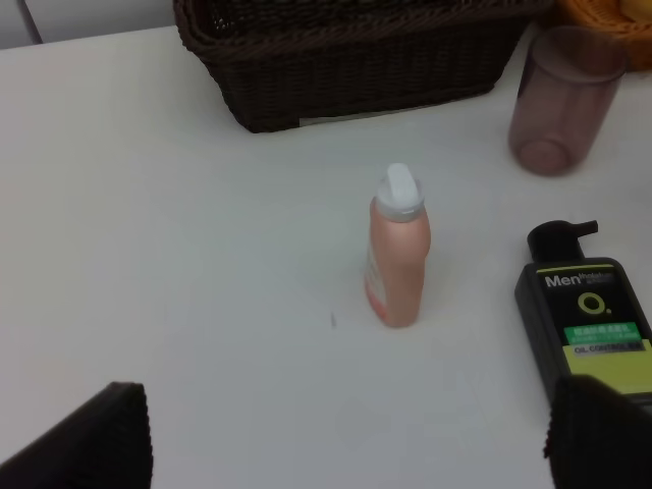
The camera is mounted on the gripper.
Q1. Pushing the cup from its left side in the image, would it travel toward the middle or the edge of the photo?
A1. The edge

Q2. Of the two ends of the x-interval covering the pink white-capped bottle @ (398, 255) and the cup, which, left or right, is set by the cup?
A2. Right

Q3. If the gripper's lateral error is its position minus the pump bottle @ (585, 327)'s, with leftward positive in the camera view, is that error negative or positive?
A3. Positive

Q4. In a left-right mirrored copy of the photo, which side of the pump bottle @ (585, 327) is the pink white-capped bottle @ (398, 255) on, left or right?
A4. Right

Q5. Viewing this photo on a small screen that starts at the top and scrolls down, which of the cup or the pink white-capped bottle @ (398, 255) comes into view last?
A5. The pink white-capped bottle

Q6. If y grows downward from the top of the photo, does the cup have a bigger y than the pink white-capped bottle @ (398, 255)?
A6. No

